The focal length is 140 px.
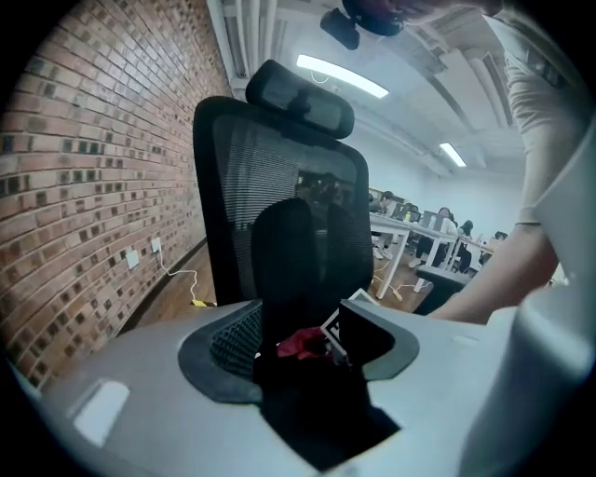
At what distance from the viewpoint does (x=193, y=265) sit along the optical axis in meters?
1.233

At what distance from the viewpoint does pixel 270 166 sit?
10.24 inches

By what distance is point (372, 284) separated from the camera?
4.682 ft

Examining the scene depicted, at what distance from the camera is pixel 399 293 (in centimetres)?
131.5

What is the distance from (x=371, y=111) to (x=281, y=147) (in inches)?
114.12

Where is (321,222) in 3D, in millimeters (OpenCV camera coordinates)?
(53, -29, 313)

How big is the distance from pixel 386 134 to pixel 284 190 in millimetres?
3168

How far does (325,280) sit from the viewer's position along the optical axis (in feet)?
1.030

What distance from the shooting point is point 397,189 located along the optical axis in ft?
9.966

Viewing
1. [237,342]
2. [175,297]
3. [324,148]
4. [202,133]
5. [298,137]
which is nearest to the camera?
[237,342]

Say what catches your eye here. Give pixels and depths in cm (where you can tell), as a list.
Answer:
- cloth [300, 342]
- seat [289, 252]: 26.1 cm

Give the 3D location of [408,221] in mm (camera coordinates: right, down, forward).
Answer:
(1880, -232, 2044)

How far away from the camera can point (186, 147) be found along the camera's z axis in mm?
948

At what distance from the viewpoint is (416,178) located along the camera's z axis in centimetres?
293.2

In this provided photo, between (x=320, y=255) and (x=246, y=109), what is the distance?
36.6 centimetres

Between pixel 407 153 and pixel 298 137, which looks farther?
pixel 407 153

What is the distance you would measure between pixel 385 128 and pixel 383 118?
0.183 m

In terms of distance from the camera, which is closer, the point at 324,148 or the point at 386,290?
the point at 324,148
